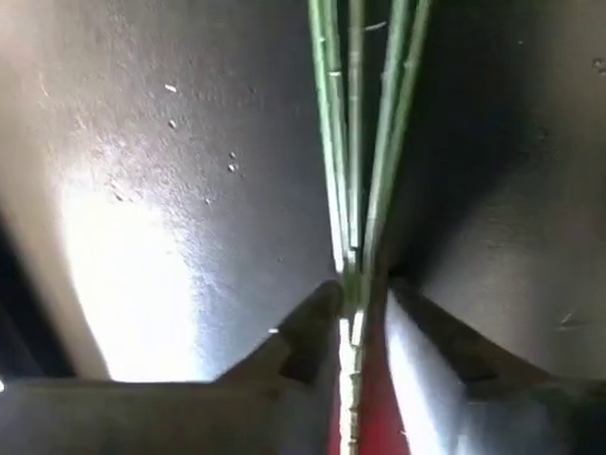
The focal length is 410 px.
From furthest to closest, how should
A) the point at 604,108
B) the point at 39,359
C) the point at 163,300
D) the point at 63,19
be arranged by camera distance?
the point at 39,359 > the point at 163,300 > the point at 63,19 > the point at 604,108

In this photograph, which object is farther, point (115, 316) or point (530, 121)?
point (115, 316)

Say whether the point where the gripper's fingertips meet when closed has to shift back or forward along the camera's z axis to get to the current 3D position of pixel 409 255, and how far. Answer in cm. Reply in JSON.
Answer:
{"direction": "back", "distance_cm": 2.2}

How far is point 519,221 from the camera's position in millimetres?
73

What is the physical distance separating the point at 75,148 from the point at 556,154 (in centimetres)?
10.1

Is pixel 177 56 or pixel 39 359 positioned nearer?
pixel 177 56

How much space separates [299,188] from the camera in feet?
0.277

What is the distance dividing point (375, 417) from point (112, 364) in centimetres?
9.7

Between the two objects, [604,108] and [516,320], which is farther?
[516,320]

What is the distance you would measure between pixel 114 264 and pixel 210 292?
0.030 meters

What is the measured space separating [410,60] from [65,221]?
9.9 cm

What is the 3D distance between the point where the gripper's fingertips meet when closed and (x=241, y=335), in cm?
3.9

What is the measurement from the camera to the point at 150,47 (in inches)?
3.06

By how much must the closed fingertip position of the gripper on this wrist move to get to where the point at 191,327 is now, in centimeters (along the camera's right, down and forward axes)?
(-5.1, 1.0, 1.7)

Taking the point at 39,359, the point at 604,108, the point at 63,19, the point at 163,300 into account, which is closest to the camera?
the point at 604,108

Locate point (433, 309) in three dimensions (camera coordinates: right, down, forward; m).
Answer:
(0.027, 0.017, 0.083)

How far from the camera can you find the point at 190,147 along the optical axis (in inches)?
3.45

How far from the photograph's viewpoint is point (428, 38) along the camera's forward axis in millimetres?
64

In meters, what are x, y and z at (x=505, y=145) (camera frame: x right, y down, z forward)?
(0.034, -0.014, 0.067)

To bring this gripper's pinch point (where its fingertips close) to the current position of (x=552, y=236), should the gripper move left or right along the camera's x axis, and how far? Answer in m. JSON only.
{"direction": "right", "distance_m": 0.029}

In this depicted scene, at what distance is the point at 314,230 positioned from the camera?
8.9cm

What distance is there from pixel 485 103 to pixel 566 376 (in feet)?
0.231

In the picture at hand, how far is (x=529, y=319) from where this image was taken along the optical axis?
86 mm

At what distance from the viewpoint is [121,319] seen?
0.441 ft

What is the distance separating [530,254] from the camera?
77mm

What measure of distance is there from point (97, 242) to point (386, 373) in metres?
0.087

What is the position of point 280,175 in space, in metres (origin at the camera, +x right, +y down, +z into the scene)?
(-0.004, -0.011, 0.084)
